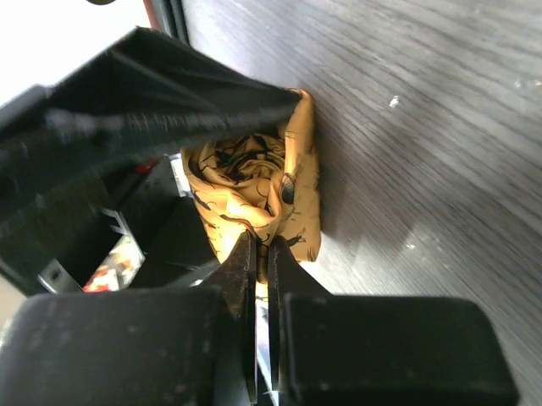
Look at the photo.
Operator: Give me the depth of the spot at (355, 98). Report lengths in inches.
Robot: ~4.5in
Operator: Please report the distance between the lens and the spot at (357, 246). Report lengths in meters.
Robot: ~0.149m
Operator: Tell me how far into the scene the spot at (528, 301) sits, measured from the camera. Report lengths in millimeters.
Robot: ~79mm
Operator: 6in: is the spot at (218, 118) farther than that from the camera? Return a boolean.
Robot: false
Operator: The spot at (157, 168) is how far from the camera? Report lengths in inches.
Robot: ~7.4in
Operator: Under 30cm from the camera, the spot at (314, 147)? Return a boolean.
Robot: true
